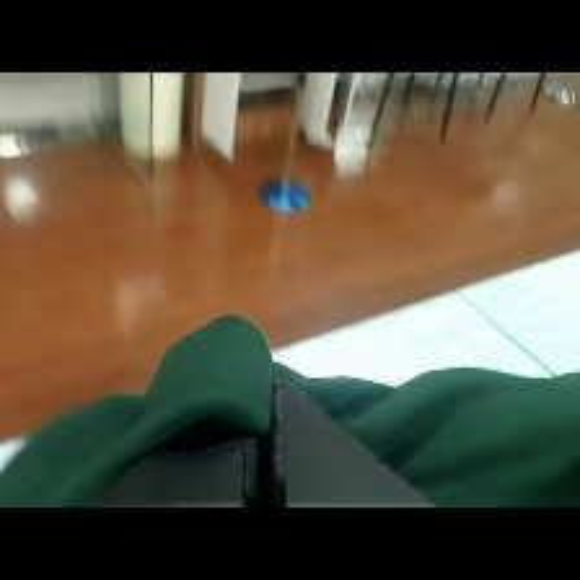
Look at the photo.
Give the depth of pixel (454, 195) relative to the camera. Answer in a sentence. The range from the camera to pixel (454, 195) is 138 cm.
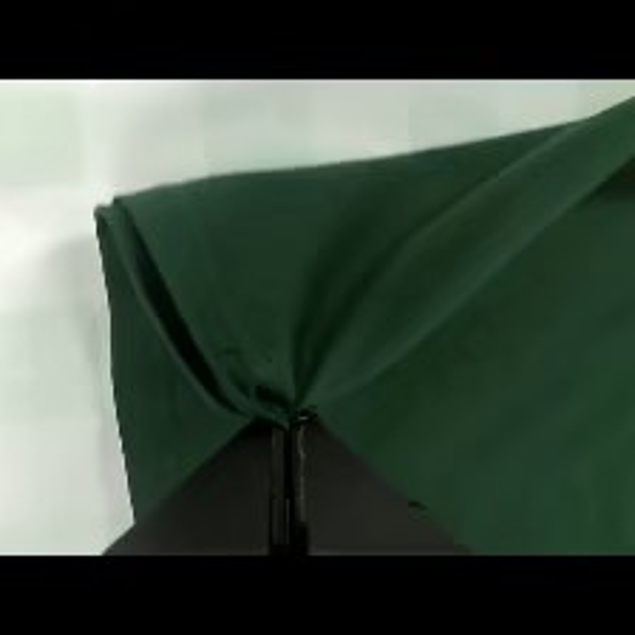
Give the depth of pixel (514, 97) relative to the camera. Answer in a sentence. The range from the camera to pixel (514, 97) is 27 cm.
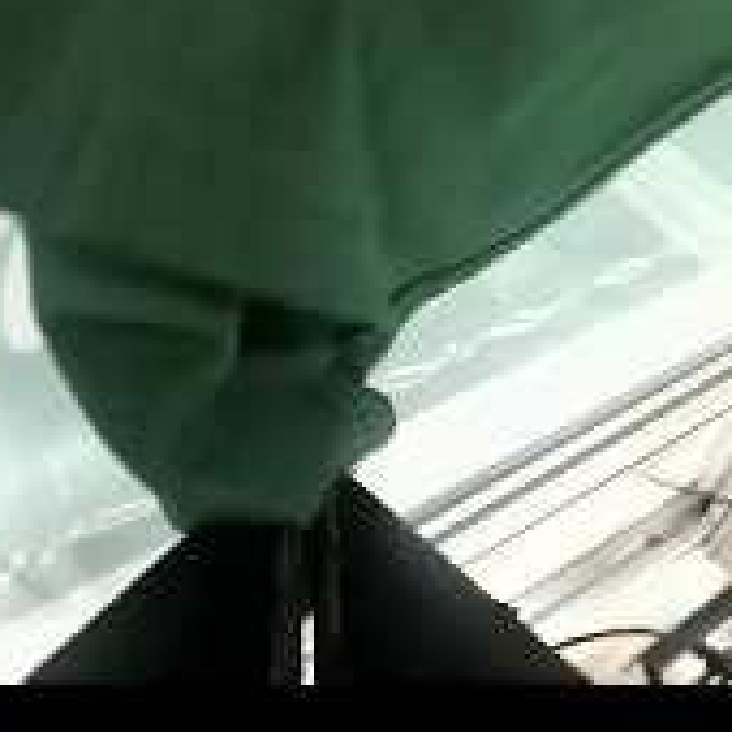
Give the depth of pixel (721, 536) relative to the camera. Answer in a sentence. The range from the camera to pixel (721, 536) is 52 cm.
